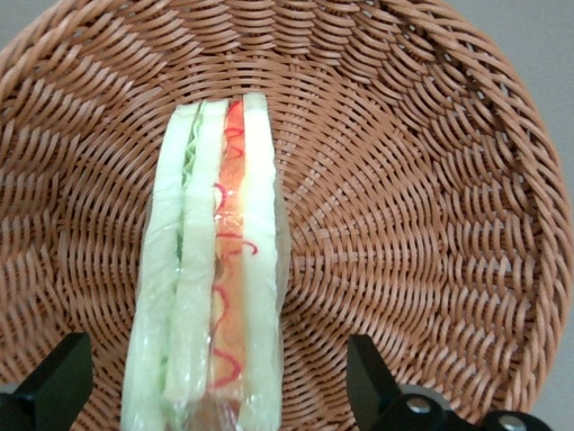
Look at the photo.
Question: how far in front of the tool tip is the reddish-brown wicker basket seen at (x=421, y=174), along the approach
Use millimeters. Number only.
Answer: 83

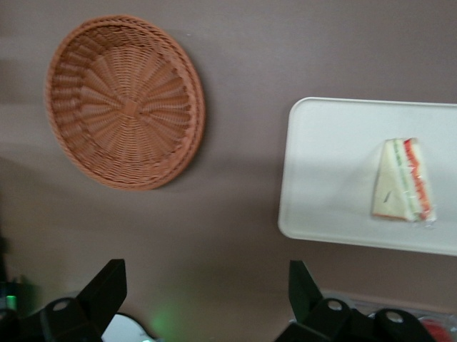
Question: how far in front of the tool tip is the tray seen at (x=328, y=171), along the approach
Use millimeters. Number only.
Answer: 342

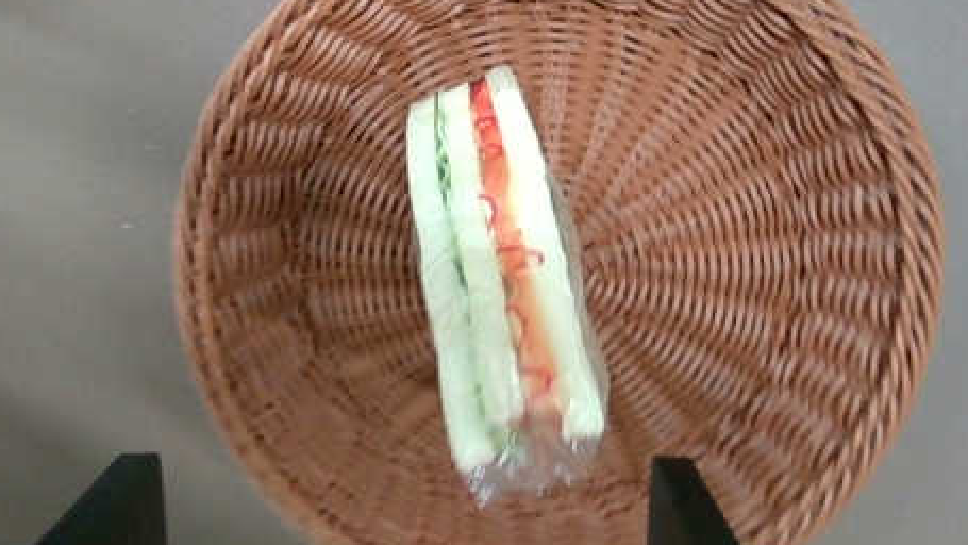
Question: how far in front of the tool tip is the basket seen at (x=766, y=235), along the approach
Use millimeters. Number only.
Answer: 189

